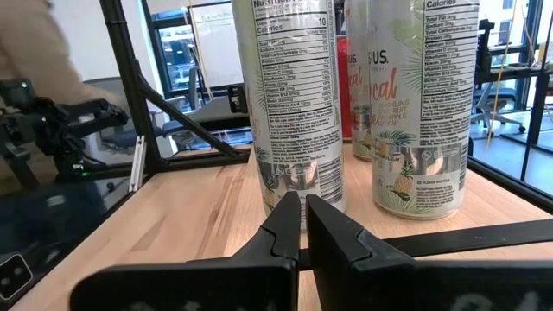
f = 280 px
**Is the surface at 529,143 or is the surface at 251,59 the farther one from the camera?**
The surface at 529,143.

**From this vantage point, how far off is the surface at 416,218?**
6.8 inches.

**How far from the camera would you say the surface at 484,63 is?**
89.0 inches.

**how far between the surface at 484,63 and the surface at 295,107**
109.2 inches.

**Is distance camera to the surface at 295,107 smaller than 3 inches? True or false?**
False.

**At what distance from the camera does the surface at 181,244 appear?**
17.0 inches.

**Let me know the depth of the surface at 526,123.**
127.3 inches.

